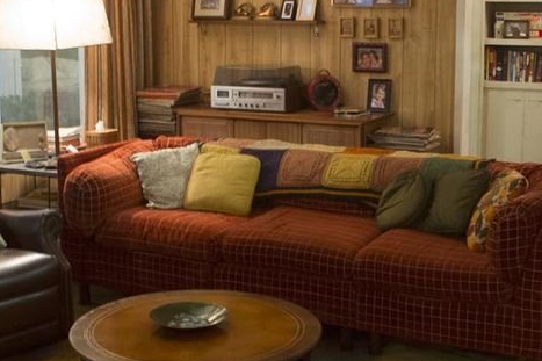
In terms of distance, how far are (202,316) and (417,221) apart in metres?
1.30

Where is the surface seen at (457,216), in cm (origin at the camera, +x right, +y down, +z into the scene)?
(79, 15, 429)

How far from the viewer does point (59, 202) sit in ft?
15.9

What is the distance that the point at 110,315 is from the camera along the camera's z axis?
3.67 m

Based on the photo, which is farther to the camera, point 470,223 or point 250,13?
point 250,13

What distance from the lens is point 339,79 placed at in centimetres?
617

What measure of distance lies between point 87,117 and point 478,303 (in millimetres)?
3041

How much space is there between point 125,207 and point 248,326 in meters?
1.49

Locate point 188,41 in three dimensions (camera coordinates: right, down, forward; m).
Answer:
(-0.55, -0.93, 6.63)

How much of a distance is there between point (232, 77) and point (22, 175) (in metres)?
1.44

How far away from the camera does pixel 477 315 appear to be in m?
3.97

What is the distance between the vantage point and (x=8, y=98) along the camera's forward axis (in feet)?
18.5

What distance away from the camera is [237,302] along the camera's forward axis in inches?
149

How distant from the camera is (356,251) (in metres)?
4.18

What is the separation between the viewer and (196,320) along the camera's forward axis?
3.50 m

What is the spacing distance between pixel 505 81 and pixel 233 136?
2.18 metres

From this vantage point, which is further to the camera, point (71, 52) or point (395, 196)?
point (71, 52)

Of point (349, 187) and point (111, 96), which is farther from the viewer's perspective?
point (111, 96)

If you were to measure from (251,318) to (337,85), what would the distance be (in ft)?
8.97

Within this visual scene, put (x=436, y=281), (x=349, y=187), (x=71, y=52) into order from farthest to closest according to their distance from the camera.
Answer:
(x=71, y=52) > (x=349, y=187) > (x=436, y=281)

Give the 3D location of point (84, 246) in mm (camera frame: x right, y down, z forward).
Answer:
(-905, 321, 4795)

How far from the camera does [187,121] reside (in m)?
6.26

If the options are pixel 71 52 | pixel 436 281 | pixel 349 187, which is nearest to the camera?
pixel 436 281
